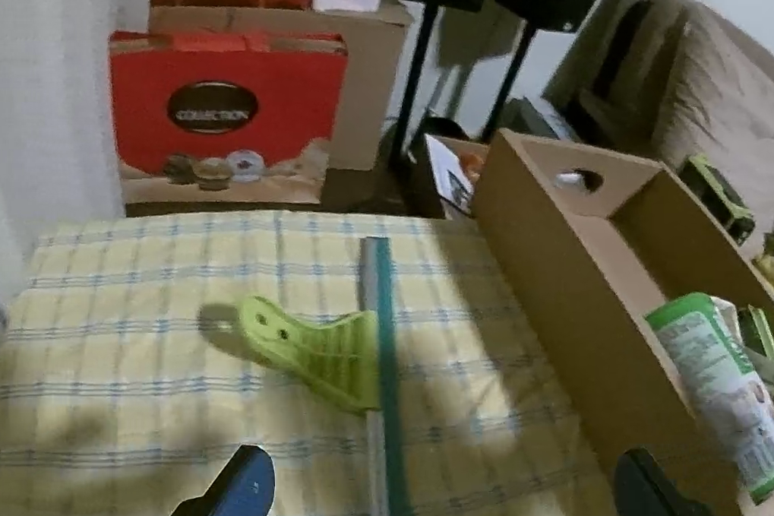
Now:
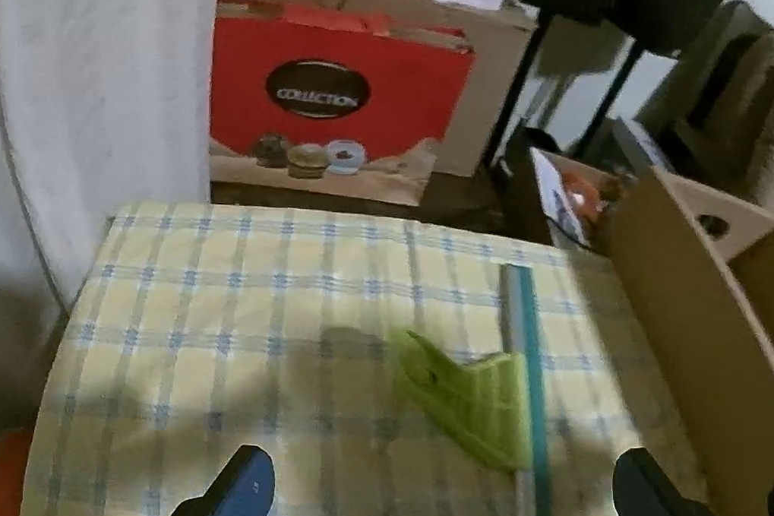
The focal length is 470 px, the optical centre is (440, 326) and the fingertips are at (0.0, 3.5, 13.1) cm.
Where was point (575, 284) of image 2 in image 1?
[436, 248]
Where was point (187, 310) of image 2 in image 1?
[94, 307]
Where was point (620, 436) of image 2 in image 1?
[478, 377]
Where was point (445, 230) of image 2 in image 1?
[312, 215]
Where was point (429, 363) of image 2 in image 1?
[280, 325]
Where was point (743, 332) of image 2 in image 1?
[593, 272]
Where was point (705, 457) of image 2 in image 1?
[575, 396]
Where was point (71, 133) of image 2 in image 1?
out of view
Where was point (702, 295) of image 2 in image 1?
[554, 243]
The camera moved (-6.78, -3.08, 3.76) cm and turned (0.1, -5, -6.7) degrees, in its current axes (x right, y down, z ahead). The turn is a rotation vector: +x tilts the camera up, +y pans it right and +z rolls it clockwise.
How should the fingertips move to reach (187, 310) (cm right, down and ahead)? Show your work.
Match in image 1: (94, 307)
Lens distortion: too large to triangulate
Depth ≈ 24.7 cm
Right of the camera ≈ -14.9 cm
Down from the camera ≈ -0.9 cm
Offset = (right, down, depth) − fingertips = (-14.9, -0.9, 24.7) − (0.0, 3.5, 13.1) = (-14.9, -4.4, 11.6) cm
Is that point where the fingertips would close? no
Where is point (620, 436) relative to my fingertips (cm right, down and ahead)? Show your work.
Match in image 1: (478, 377)
Lens distortion: too large to triangulate
Depth ≈ 28.8 cm
Right of the camera ≈ 11.8 cm
Down from the camera ≈ 7.3 cm
Offset = (right, down, depth) − fingertips = (11.8, 7.3, 28.8) − (0.0, 3.5, 13.1) = (11.8, 3.8, 15.7) cm
Is that point where the fingertips would close? no
